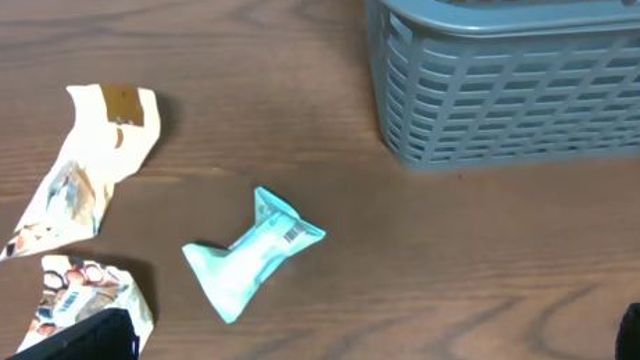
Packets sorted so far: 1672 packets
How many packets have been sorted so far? 1672 packets
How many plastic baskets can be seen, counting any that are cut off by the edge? One basket
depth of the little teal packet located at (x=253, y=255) 43.9 cm
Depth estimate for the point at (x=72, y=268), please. 45.5 cm
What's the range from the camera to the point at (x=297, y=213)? 49.7 cm
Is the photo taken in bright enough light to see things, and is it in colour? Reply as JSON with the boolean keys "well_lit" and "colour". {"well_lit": true, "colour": true}
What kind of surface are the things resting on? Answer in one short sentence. They are resting on a brown surface with a wood grain pattern.
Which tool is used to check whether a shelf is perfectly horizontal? A spirit level
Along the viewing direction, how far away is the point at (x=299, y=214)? 49.6 cm
